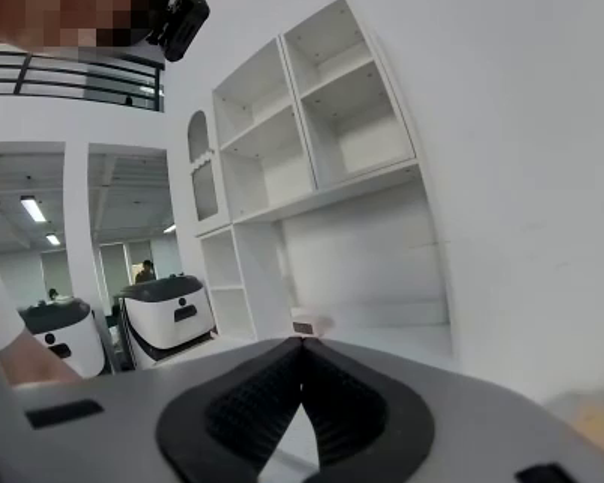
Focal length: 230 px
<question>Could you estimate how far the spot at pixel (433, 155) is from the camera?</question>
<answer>I'd say 65.0 centimeters.</answer>
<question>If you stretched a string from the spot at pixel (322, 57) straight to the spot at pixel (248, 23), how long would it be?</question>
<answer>About 81.8 centimeters.</answer>
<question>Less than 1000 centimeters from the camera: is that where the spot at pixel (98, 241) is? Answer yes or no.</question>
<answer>yes</answer>
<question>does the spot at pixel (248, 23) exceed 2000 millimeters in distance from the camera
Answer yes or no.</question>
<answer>no</answer>
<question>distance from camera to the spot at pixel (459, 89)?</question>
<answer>Roughly 55.2 centimeters.</answer>
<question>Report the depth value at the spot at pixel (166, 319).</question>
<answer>The spot at pixel (166, 319) sits about 121.4 centimeters away.</answer>
